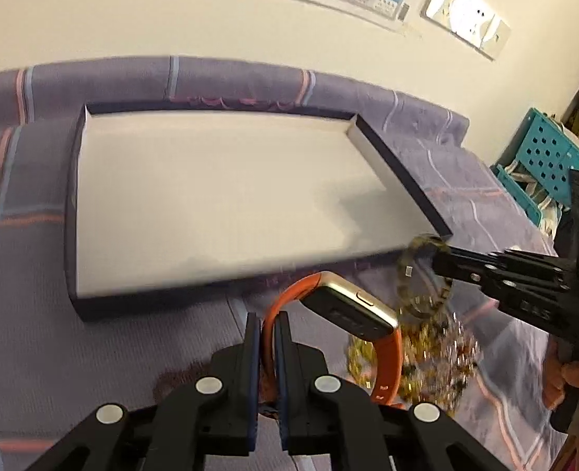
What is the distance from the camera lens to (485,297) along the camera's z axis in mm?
277

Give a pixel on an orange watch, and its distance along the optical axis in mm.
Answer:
(384,362), 125 mm

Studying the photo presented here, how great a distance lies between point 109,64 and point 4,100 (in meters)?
0.124

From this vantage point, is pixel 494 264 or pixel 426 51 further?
pixel 426 51

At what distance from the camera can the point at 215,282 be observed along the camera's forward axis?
16.5 centimetres

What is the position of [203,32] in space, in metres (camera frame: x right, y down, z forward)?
(-0.091, -0.225, 0.296)

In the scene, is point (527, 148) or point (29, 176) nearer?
point (29, 176)

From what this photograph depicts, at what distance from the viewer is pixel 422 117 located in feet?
1.685

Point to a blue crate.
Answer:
[545, 158]

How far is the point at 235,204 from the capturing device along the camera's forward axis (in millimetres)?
241

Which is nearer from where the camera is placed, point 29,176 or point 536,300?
point 536,300

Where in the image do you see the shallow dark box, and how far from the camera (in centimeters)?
[220,200], 23.9 centimeters

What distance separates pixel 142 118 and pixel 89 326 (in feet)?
0.626

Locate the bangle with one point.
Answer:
[405, 277]

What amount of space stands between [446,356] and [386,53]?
41.3cm

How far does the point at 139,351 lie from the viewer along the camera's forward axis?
0.151 m

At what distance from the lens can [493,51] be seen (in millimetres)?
461

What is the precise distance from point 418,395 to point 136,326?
18.1 cm

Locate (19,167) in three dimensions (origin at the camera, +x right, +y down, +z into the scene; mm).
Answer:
(-218, -57, 189)

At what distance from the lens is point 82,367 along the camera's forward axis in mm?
132

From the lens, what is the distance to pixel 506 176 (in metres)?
0.794
